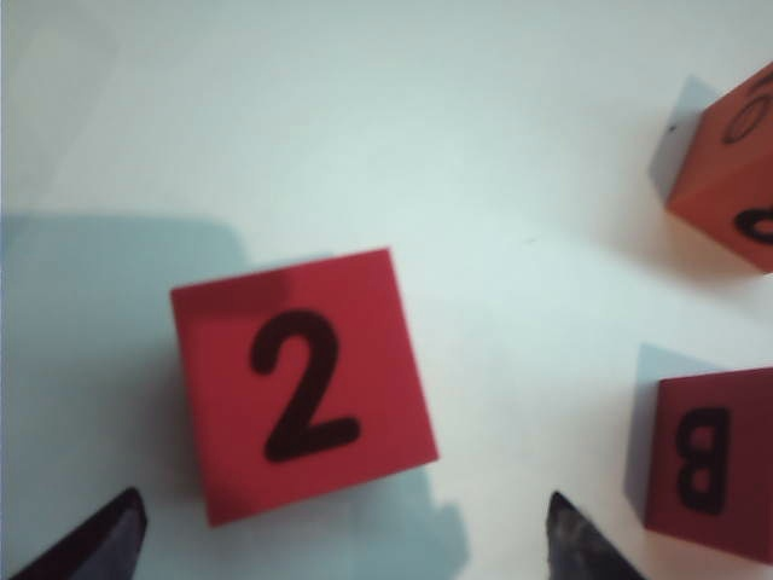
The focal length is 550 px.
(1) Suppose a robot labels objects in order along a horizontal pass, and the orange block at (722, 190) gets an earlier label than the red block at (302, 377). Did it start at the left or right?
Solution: Right.
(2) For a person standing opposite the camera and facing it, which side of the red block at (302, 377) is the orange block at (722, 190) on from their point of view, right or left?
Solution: Left.
